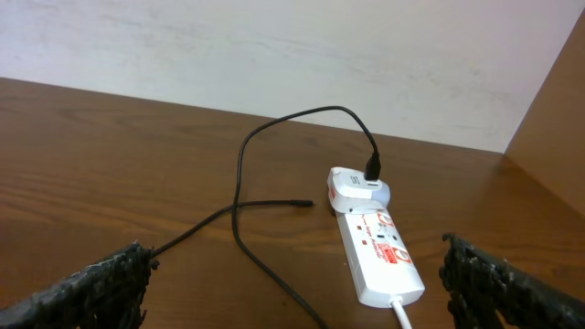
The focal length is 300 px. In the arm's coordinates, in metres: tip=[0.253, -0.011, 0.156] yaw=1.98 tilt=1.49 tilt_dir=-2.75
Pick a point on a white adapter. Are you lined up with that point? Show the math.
White adapter: pixel (387, 279)
Where the gripper would land if it went straight down: below the picture
Gap right in the picture ≈ 0.112 m
Gap up in the picture ≈ 0.123 m
Picture right, in the arm's axes = (cos(yaw), sin(yaw)) = (cos(1.98), sin(1.98)) = (-0.398, 0.917)
Picture up, in the arm's axes = (-sin(yaw), cos(yaw)) = (-0.917, -0.398)
Move = gap right * picture right + gap up * picture up = 0.112 * (-0.398, 0.917) + 0.123 * (-0.917, -0.398) = (-0.157, 0.054) m
New position = tip + move = (0.253, -0.011) + (-0.157, 0.054) = (0.096, 0.043) m
Distance to move = sqrt((-0.157)^2 + 0.054^2) = 0.166 m
Lined up (within 0.02 m)? 0.166 >= 0.02, so no
